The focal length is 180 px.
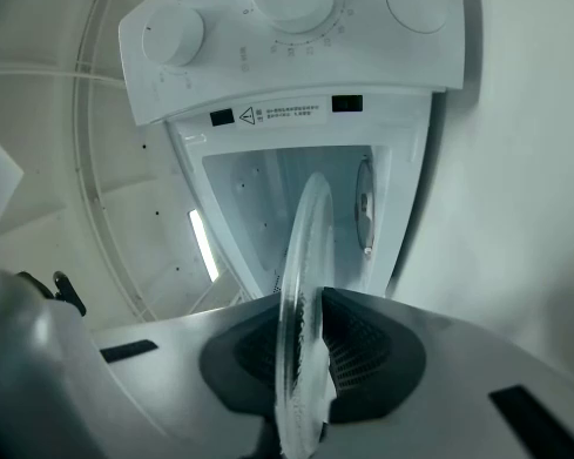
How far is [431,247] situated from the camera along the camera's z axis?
0.463 feet

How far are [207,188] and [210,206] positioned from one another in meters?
0.023

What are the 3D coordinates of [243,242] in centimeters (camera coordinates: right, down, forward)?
(-6.0, 1.8, 25.0)

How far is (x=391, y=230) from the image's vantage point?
0.536ft

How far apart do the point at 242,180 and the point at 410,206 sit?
0.239 m

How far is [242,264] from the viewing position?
0.262 meters

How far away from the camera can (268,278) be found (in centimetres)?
33.7

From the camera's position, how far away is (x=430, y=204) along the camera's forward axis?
0.449 feet

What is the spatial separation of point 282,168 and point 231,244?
0.246 metres

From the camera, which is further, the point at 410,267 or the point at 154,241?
the point at 154,241

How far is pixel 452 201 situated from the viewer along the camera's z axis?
104 mm

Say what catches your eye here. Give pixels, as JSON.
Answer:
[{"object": "control knobs", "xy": [292, 0]}, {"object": "plate", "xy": [299, 250]}]

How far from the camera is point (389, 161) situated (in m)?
0.121

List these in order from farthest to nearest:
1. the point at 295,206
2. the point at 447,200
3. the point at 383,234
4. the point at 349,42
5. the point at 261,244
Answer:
the point at 295,206 > the point at 261,244 > the point at 383,234 > the point at 447,200 > the point at 349,42

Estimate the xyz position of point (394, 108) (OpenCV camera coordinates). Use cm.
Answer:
(7.4, -8.5, 9.3)

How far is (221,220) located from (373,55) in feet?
0.676

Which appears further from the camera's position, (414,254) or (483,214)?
(414,254)

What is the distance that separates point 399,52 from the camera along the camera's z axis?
0.051 m
